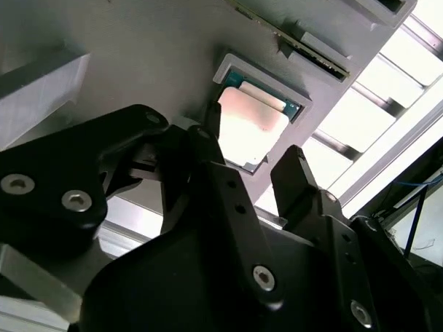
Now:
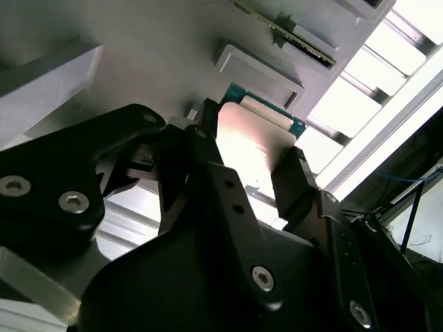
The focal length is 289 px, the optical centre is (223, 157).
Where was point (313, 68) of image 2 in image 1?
[323, 79]
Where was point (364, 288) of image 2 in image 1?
on the gripper
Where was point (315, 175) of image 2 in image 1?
hidden
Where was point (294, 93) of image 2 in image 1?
[301, 106]
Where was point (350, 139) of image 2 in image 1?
[360, 154]
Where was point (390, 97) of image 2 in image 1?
[405, 109]
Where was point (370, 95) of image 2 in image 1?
[383, 106]
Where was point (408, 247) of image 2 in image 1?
[411, 251]
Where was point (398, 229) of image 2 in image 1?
[401, 233]
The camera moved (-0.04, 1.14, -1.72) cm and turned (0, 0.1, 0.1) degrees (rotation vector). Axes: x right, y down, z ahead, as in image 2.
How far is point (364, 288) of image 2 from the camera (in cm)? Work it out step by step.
Same point in image 1: it moves with the camera, so can't triangulate
Depth by eye ≈ 7.6 cm
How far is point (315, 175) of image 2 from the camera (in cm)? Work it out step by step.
Same point in image 1: hidden, so can't triangulate
Depth by eye ≈ 24.1 cm
